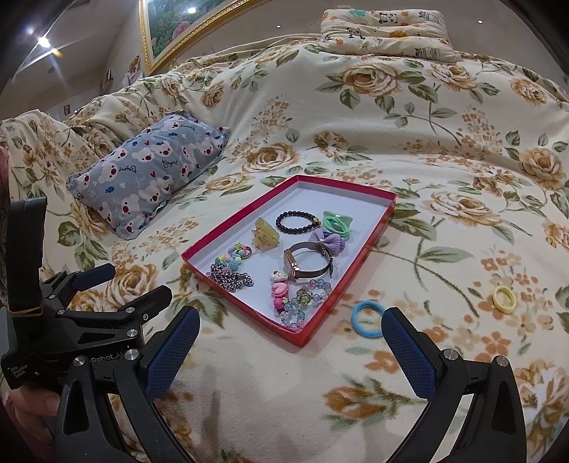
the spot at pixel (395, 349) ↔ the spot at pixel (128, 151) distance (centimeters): 77
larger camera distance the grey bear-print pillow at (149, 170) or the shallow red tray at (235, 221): grey bear-print pillow
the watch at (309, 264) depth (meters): 0.27
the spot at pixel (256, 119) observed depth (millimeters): 645
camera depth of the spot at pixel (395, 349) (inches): 4
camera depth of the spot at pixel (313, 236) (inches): 12
